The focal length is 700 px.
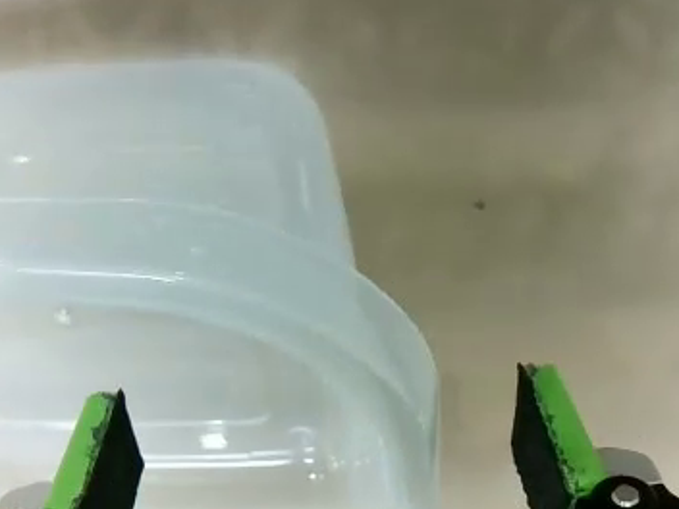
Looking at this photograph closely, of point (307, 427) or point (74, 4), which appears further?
point (307, 427)

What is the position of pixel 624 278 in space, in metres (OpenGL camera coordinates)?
(0.087, -0.008, -0.204)

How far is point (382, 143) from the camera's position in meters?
0.176

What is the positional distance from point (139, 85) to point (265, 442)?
13.0cm

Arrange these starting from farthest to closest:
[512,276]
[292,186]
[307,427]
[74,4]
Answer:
[307,427] → [512,276] → [292,186] → [74,4]

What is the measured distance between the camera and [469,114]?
171 millimetres

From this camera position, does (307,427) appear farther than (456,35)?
Yes

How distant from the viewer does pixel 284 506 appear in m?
0.267

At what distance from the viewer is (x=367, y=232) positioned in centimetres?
19.3

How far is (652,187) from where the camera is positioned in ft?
0.603

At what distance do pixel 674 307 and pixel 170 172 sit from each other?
16.2 cm

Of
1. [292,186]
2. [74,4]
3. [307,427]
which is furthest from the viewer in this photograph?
[307,427]

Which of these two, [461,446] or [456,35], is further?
[461,446]

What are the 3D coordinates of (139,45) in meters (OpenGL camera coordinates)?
(-0.048, 0.050, -0.159)

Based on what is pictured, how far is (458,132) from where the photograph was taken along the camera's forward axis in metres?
0.174

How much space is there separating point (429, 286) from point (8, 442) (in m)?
0.163

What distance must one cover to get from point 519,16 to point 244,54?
6.6 centimetres

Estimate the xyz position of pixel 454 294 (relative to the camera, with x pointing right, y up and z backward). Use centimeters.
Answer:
(3.4, -1.2, -20.8)

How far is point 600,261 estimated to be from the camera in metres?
0.200

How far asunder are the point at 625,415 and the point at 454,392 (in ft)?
0.233

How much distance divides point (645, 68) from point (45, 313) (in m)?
0.186

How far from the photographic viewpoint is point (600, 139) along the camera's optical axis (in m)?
0.175

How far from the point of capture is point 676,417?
0.249m
